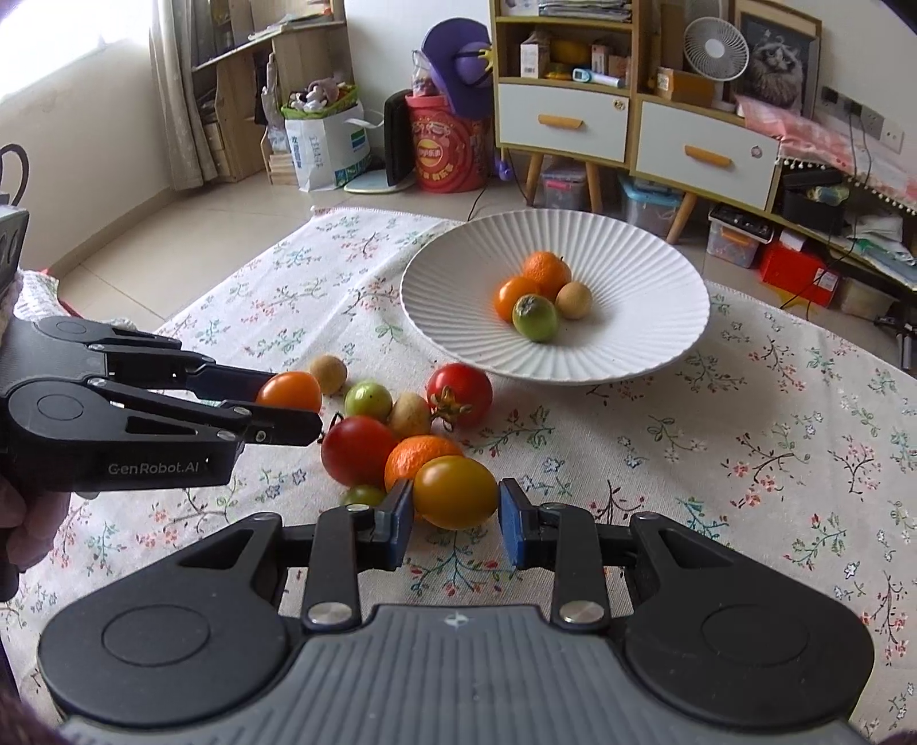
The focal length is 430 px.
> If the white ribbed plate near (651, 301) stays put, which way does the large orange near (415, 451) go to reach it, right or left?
Right
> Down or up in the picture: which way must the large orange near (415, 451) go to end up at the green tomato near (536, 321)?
Up
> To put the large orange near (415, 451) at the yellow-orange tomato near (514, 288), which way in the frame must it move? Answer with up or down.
Up
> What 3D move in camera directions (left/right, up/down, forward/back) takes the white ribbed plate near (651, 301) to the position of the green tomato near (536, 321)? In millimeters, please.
87 mm left, then 20 mm down, then 13 mm back
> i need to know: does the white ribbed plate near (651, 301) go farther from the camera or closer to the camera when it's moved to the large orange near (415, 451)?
Closer
